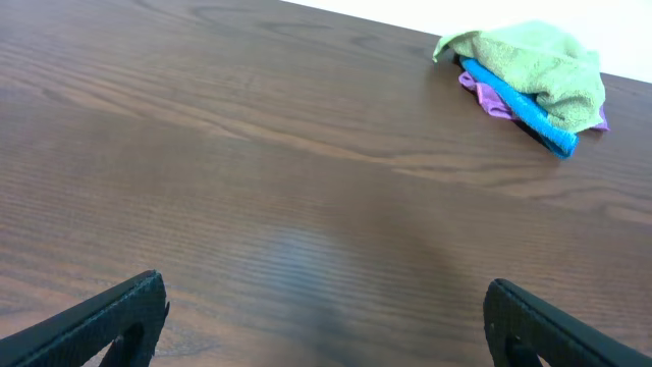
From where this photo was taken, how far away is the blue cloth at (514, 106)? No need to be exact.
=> 39cm
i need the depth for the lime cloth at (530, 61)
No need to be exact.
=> 39cm
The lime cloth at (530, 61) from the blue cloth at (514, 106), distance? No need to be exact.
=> 6cm
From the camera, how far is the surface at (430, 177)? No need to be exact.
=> 32cm
